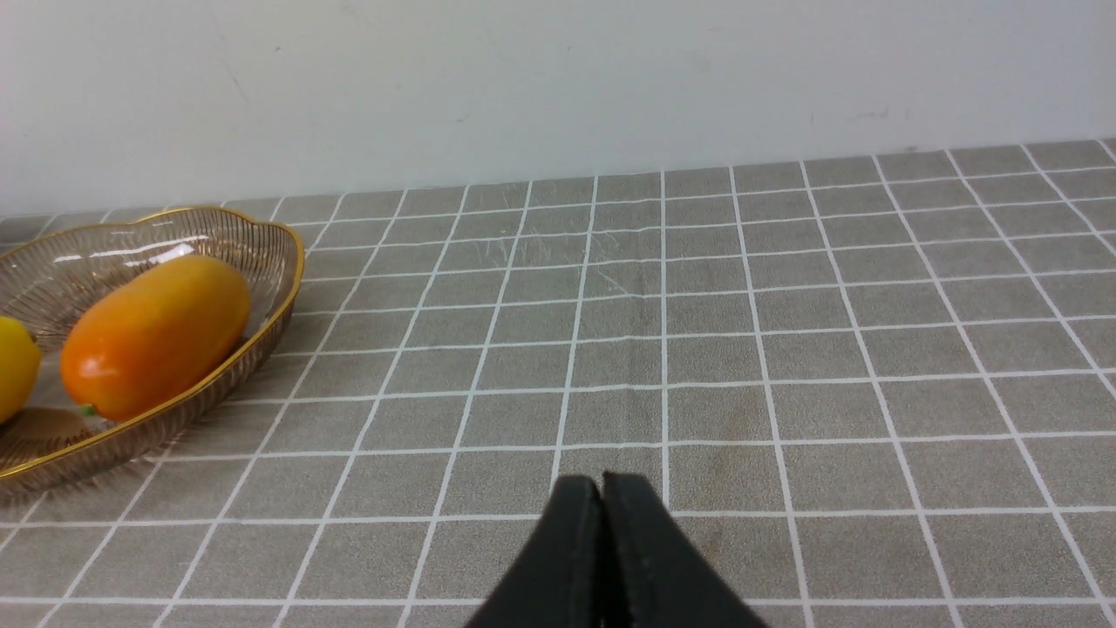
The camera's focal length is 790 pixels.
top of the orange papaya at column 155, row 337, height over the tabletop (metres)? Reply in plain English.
Measured up from the tabletop, the highest point of the orange papaya at column 155, row 337 is at 0.053 m.

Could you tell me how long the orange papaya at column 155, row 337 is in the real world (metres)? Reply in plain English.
At full length, the orange papaya at column 155, row 337 measures close to 0.105 m.

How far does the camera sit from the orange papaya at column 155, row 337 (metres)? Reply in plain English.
The range from the camera to the orange papaya at column 155, row 337 is 0.382 m.

